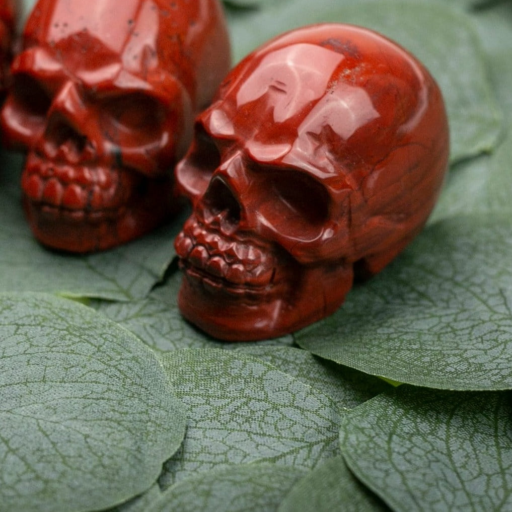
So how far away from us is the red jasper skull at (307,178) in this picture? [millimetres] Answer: Its depth is about 163 mm.
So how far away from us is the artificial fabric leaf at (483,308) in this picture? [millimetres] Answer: Its depth is about 174 mm.
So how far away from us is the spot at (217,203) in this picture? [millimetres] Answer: Its depth is about 168 mm.
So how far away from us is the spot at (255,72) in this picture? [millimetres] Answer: Its depth is about 167 mm.
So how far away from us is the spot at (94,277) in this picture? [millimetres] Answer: Its depth is about 183 mm.
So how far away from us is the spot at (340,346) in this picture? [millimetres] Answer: Its depth is about 169 mm.
